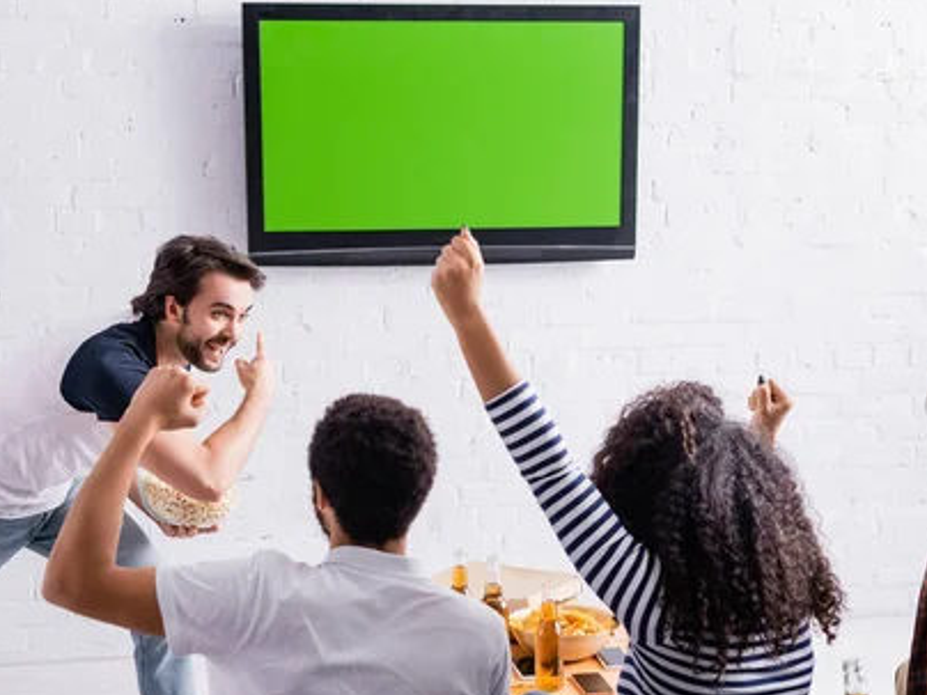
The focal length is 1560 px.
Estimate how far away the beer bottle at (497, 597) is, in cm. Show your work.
Opposite edges: (493, 556), (506, 631)
Actual size: about 14.1 cm
Size in the image = sqrt((506 - 493)^2 + (631 - 556)^2) = 76 px
Depth = focal length * actual size / size in the image = 1560 * 14.1 / 76 = 289.4 cm
